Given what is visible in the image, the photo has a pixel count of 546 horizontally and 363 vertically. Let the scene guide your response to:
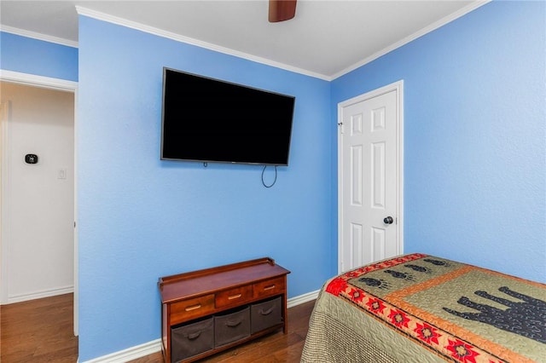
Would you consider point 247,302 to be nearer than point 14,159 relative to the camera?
Yes

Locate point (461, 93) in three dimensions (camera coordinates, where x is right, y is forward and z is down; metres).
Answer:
(1.36, 1.76, -0.64)

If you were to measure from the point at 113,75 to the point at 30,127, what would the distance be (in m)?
1.88

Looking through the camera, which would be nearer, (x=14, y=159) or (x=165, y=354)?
(x=165, y=354)

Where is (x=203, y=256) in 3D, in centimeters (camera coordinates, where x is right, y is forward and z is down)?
(-61, 216, 66)

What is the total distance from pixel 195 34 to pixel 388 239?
8.04ft

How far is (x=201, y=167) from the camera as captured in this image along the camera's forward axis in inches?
84.9

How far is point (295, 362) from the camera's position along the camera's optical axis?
5.90ft

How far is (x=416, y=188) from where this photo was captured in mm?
2031

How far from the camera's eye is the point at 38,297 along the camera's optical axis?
9.16 feet

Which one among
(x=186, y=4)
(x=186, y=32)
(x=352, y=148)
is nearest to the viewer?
(x=186, y=4)

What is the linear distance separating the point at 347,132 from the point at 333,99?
0.50 meters

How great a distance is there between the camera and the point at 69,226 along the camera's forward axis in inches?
117

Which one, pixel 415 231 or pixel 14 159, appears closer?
pixel 415 231

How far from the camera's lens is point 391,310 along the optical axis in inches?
42.5

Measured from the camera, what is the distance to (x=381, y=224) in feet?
7.55

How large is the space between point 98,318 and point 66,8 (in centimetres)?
220

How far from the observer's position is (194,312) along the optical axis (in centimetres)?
175

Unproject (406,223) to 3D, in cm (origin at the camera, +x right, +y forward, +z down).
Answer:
(114, 210, 36)

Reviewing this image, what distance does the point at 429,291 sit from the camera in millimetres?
1216

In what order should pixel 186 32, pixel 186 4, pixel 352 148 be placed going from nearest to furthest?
pixel 186 4 → pixel 186 32 → pixel 352 148

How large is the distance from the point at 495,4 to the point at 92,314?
11.3ft

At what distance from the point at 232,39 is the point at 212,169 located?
1.14m
